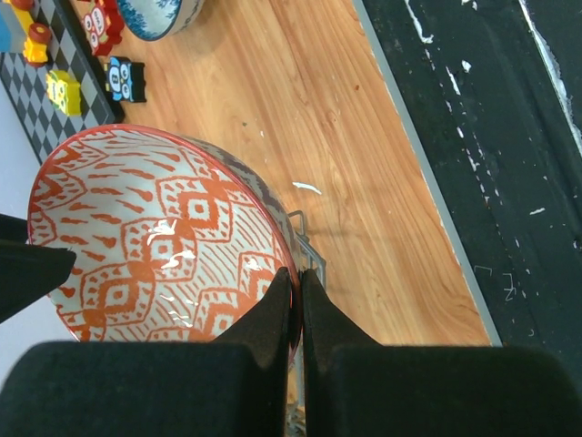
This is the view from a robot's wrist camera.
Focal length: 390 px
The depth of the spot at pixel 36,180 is 151 mm.
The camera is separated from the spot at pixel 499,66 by 241 mm.
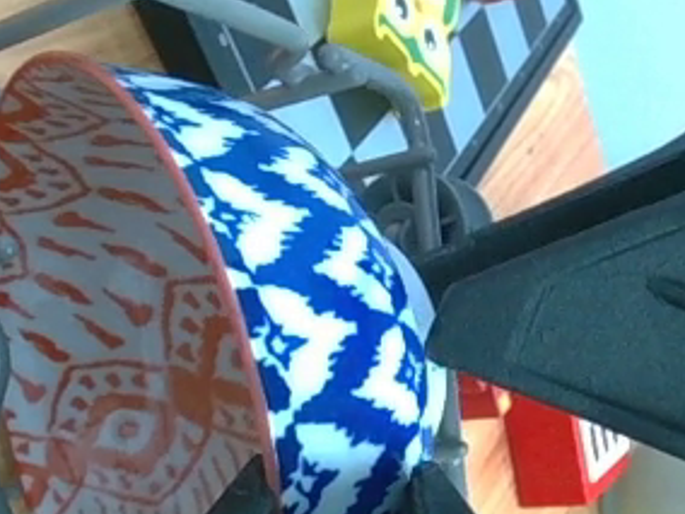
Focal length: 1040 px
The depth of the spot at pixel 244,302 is 121 mm.
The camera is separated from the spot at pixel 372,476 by 130 mm.
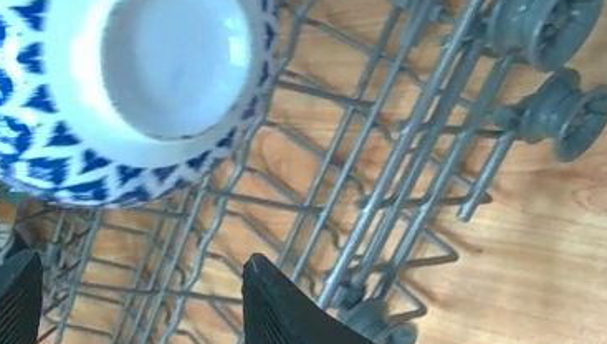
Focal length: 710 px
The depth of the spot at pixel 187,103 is 192 mm.
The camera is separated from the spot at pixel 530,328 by 308 mm.
